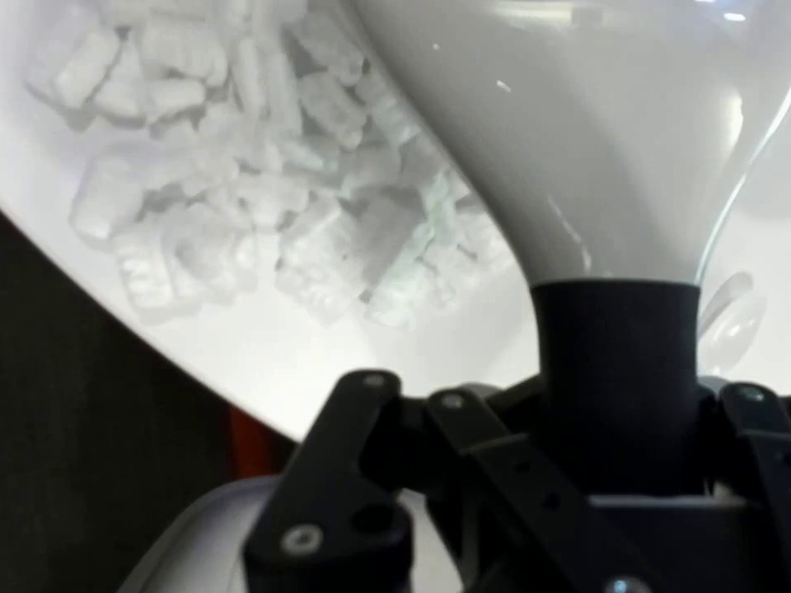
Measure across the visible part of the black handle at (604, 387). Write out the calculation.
Actual size: about 3.3 cm
Opposite edges: (547, 389), (699, 386)
Size in the image = sqrt((699 - 547)^2 + (389 - 386)^2) = 152 px
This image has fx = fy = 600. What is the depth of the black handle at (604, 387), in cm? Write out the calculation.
Depth = focal length * actual size / size in the image = 600 * 3.3 / 152 = 13.0 cm
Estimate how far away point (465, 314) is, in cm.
28.8
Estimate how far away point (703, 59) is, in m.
0.122
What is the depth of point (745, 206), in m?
0.327
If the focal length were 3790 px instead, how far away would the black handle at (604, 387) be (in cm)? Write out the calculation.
Depth = focal length * actual size / size in the image = 3790 * 3.3 / 152 = 82.3 cm
